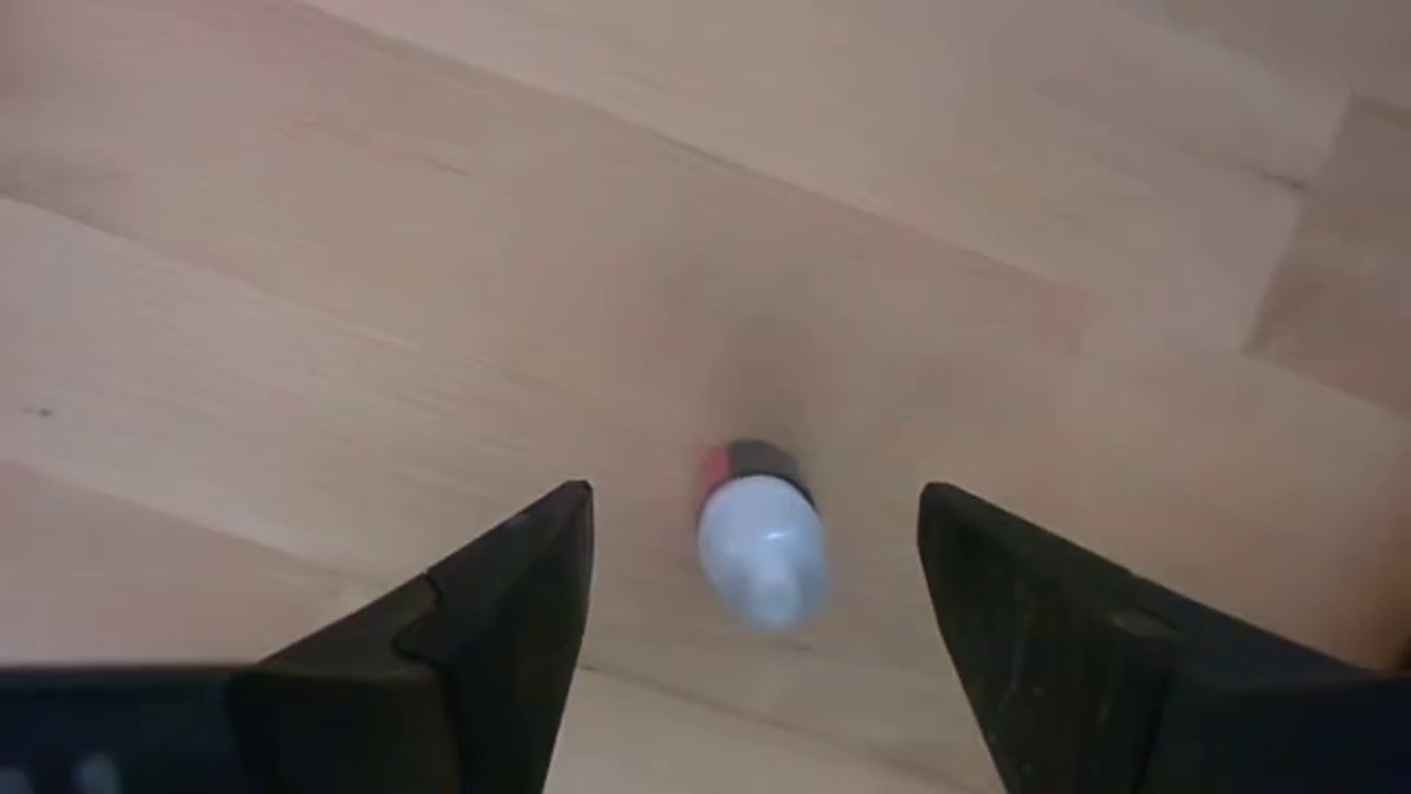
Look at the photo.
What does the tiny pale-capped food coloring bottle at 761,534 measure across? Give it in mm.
About 20 mm, judging by the image.

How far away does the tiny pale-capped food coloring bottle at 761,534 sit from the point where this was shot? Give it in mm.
I'd say 109 mm.

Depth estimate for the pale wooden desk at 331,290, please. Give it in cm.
12.4 cm, roughly.

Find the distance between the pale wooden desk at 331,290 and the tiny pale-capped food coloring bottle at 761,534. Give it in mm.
That's roughly 85 mm.

